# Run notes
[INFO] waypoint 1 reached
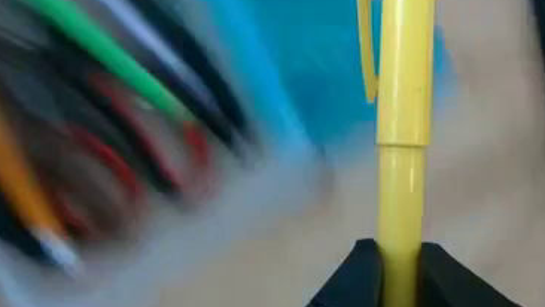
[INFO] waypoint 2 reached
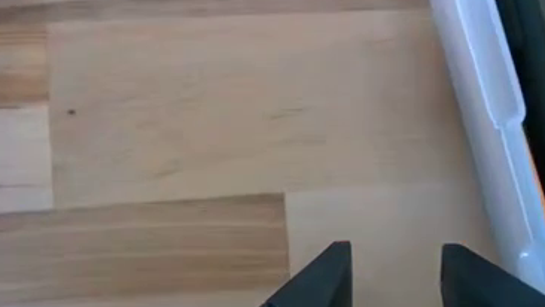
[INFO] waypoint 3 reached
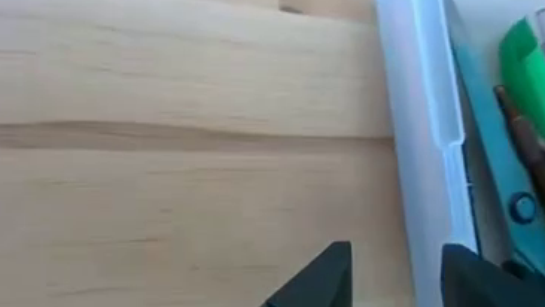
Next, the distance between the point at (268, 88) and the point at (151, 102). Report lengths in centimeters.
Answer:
3.3 centimetres.
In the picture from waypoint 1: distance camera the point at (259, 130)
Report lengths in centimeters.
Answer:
25.9 centimetres.
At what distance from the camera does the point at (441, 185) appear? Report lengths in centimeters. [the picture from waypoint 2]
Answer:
11.4 centimetres.
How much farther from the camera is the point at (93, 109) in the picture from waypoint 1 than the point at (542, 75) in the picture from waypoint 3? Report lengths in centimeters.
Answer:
6.9 centimetres.
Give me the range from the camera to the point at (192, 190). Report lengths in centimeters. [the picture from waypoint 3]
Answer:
13.5 centimetres.
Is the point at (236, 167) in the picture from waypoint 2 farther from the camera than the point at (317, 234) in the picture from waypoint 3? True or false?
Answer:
False.
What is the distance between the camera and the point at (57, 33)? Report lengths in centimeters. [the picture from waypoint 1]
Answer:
21.0 centimetres.
